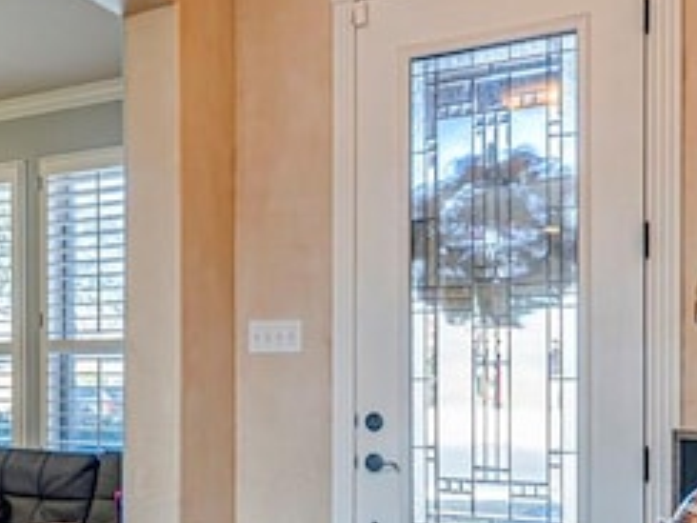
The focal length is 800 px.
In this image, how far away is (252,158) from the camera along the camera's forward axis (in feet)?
9.90

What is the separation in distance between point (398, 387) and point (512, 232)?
0.62 metres

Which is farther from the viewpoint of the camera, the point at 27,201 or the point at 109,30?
the point at 27,201

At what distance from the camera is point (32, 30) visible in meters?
4.17

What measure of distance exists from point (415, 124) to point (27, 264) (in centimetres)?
317

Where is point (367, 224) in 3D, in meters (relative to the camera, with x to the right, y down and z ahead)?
(0.06, -0.11, 2.80)

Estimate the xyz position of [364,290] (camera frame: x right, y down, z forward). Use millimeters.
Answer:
(48, 112, 2766)

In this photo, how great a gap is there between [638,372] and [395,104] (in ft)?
3.91

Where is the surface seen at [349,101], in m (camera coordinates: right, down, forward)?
(0.00, -0.53, 2.88)

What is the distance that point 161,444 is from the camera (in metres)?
2.62

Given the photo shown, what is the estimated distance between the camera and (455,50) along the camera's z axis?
2.77 m

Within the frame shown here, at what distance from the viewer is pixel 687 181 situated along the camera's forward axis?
8.01ft

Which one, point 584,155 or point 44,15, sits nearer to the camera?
point 584,155

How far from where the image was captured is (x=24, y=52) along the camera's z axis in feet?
14.6

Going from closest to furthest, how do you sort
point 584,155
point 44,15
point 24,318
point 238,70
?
point 584,155 < point 238,70 < point 44,15 < point 24,318

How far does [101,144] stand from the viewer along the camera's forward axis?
16.2 feet

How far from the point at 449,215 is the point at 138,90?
1.15m

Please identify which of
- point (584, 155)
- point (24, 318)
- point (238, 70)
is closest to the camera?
point (584, 155)

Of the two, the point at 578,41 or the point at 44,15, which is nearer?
the point at 578,41

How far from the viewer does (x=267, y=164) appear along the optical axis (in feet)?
9.82

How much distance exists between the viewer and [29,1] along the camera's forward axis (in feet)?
12.7

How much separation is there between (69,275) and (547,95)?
3289mm

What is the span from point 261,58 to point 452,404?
1450mm
